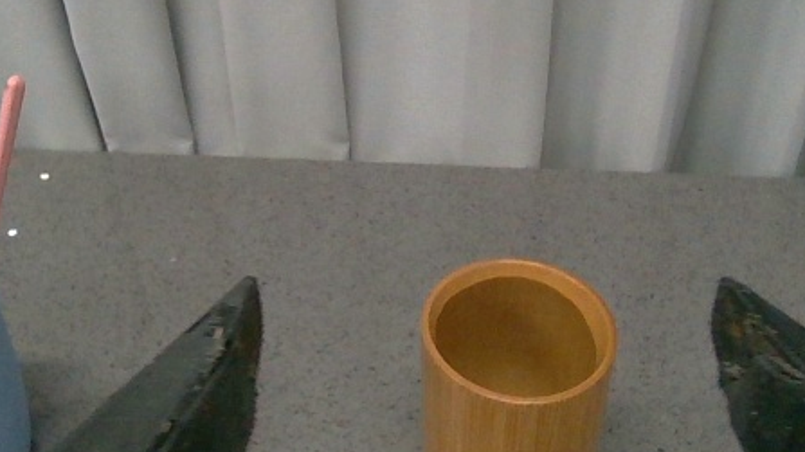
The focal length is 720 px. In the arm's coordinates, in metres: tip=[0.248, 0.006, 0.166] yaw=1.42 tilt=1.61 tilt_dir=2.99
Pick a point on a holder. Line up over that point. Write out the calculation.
Holder: pixel (521, 404)
Going straight down, the gripper lands: below the picture
Error right in the picture ≈ 0.030 m
Error up in the picture ≈ 0.126 m
Picture right, in the arm's axes = (cos(yaw), sin(yaw)) = (cos(1.42), sin(1.42)) = (0.150, 0.989)
Picture up, in the arm's axes = (-sin(yaw), cos(yaw)) = (-0.989, 0.150)
Move = error right * picture right + error up * picture up = 0.030 * (0.150, 0.989) + 0.126 * (-0.989, 0.150) = (-0.120, 0.049) m
Target = tip + move = (0.248, 0.006) + (-0.120, 0.049) = (0.128, 0.055) m
Length of the move = sqrt((-0.120)^2 + 0.049^2) = 0.130 m
Lined up already (within 0.02 m)? 0.130 >= 0.02, so no
